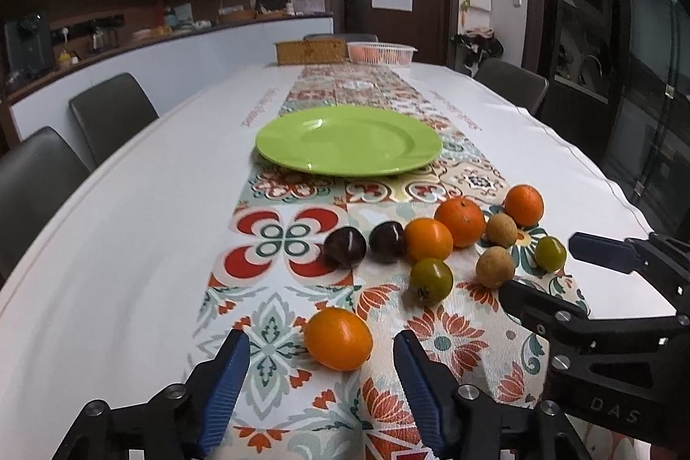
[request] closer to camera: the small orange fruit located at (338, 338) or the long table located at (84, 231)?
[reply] small orange fruit
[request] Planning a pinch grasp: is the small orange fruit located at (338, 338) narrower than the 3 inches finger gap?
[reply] yes
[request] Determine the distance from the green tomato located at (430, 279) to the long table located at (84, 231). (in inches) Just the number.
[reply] 13.6
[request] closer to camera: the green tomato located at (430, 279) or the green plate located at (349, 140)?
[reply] green tomato
